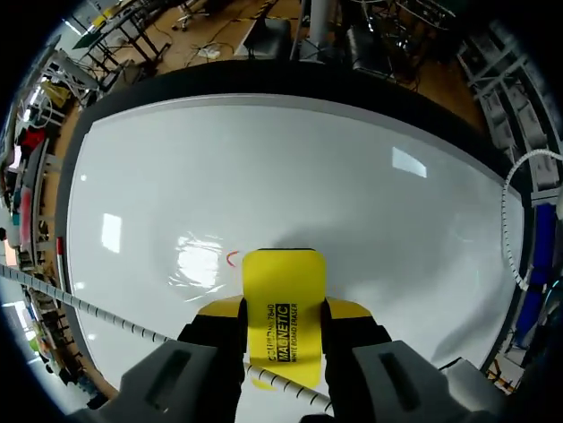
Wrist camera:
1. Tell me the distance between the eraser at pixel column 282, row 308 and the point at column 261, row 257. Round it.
About 3 centimetres.
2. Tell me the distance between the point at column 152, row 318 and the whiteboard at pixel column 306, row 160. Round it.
About 23 centimetres.
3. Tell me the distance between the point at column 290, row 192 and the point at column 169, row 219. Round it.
About 12 centimetres.
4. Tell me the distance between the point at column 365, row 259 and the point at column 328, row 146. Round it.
About 10 centimetres.
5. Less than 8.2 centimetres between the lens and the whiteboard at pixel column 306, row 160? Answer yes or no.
no
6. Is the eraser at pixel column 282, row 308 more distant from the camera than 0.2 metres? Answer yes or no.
no
